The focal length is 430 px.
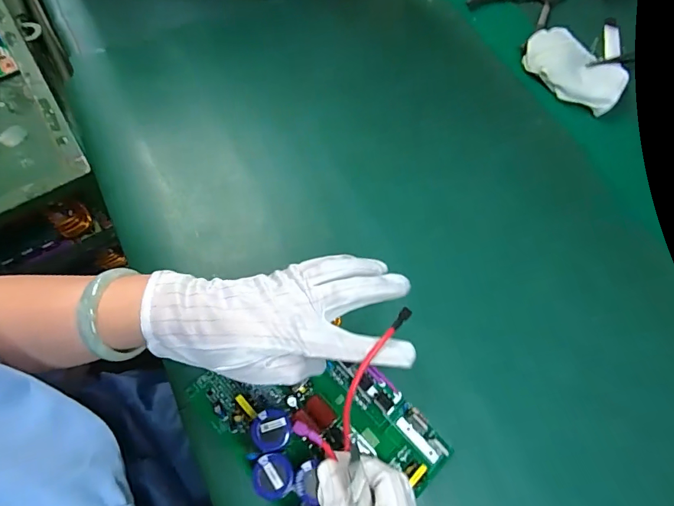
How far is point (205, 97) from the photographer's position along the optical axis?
0.522 meters

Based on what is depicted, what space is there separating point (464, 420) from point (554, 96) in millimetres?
408

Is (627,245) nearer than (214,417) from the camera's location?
No

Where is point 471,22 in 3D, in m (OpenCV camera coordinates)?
(0.181, -0.309, 0.576)

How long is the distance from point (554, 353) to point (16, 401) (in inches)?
17.70

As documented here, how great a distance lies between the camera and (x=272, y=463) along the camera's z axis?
1.021 ft

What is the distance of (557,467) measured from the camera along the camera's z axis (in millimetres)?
385

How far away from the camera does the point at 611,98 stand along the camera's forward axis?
51.1 cm

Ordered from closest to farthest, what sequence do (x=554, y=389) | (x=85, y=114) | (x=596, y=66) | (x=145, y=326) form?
(x=145, y=326) < (x=554, y=389) < (x=85, y=114) < (x=596, y=66)

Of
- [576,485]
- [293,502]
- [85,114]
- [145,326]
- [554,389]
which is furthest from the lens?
[85,114]

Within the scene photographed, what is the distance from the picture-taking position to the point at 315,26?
55.8 cm

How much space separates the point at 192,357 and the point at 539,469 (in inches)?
12.66

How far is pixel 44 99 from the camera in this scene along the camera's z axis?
0.493 meters

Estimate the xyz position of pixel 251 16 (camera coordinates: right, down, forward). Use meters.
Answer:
(-0.111, -0.308, 0.559)

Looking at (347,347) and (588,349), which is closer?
(347,347)

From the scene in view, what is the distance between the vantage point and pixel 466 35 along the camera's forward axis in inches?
22.24

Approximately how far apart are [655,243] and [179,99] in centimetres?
62.1

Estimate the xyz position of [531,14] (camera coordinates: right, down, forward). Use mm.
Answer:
(267, -326, 586)

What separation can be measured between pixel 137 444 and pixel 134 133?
338mm

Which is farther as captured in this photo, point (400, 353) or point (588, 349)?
point (588, 349)

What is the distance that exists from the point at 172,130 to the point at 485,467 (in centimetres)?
48.9

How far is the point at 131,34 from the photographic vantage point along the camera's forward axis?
54.5cm

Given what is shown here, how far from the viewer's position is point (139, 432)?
42.5 cm
